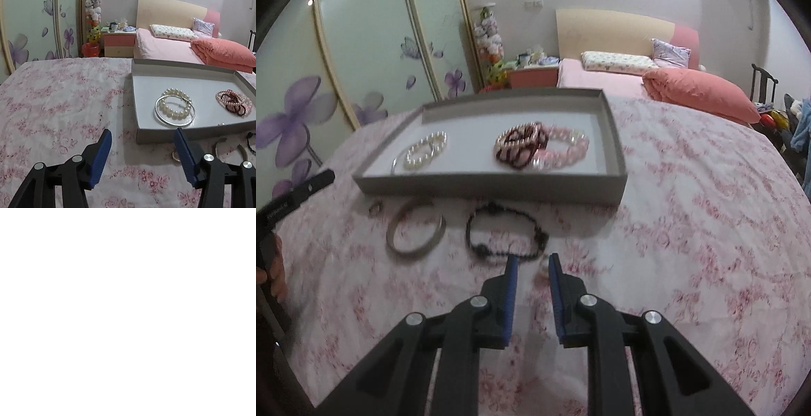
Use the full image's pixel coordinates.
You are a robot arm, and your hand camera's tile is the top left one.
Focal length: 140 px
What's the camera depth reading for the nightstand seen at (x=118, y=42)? Approximately 1.829 meters
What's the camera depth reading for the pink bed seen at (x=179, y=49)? Approximately 1.375 meters
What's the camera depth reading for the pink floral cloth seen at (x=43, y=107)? Approximately 0.233 meters
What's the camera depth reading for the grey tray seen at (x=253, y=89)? Approximately 0.258 meters
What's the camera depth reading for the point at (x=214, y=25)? Approximately 1.791 meters
